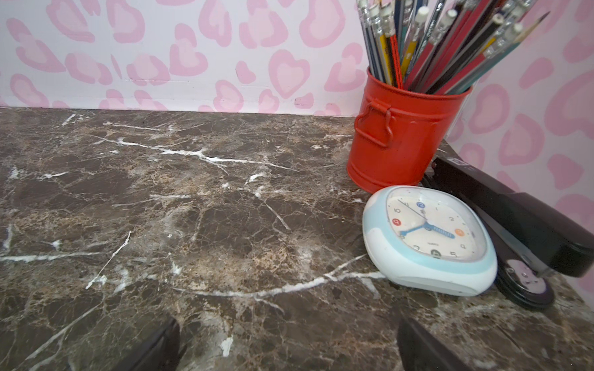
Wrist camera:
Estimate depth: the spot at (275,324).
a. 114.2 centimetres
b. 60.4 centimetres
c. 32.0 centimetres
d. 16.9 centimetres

d.

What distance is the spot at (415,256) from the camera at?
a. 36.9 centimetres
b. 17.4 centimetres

b.

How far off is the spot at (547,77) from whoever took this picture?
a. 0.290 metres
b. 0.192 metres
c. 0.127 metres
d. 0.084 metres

a.

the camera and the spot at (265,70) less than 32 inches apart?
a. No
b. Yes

b.

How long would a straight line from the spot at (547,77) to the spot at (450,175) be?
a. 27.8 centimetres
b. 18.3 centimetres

b.

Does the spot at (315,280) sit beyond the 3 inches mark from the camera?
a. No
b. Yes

b.

